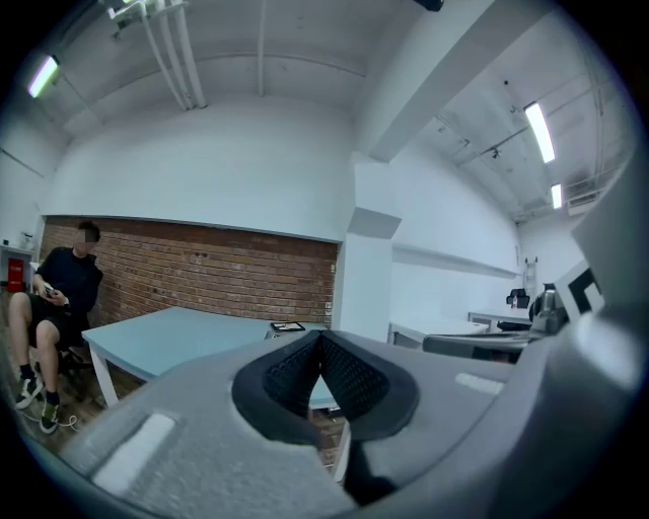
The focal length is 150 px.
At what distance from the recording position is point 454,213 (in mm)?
1669

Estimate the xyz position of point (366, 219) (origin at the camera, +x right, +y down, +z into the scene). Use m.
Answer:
(0.324, -0.280, 1.084)

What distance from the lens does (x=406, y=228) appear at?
1.371 meters

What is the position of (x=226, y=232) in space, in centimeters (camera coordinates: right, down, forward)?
(-76.6, -20.0, 110.4)

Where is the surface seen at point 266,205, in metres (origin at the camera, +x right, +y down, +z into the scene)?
(-0.418, -0.390, 1.071)

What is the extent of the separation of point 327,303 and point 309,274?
0.283 m

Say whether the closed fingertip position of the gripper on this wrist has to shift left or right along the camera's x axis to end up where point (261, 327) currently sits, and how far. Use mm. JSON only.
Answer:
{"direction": "left", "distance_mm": 409}

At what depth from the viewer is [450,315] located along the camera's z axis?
158.8 cm

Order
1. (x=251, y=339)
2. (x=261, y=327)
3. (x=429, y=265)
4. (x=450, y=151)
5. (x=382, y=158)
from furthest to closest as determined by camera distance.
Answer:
(x=450, y=151) > (x=429, y=265) > (x=382, y=158) > (x=261, y=327) > (x=251, y=339)

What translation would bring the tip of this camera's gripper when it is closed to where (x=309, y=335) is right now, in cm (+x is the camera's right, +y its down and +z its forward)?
(-1.7, 0.1, -0.9)

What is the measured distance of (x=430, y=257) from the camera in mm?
1582

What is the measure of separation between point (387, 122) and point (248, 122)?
126.4 cm

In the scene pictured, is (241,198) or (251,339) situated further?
(241,198)

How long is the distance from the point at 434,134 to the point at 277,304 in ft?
9.611

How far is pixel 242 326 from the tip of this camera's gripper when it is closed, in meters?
0.998

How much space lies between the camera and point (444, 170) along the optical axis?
178.1cm

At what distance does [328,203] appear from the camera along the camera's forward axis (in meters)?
1.198

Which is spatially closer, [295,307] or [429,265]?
[295,307]

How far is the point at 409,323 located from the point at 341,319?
763mm

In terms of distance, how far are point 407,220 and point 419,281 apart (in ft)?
2.206

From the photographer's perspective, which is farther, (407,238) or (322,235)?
(407,238)

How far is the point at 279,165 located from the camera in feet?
3.722

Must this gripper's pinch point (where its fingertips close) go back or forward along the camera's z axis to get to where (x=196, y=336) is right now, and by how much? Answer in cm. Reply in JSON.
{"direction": "forward", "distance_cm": 48.1}

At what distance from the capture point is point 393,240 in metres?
1.314

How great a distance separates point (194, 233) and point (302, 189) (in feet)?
3.165

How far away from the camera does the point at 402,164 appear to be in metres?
1.520

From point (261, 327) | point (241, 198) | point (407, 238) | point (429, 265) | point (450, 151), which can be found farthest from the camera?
point (450, 151)
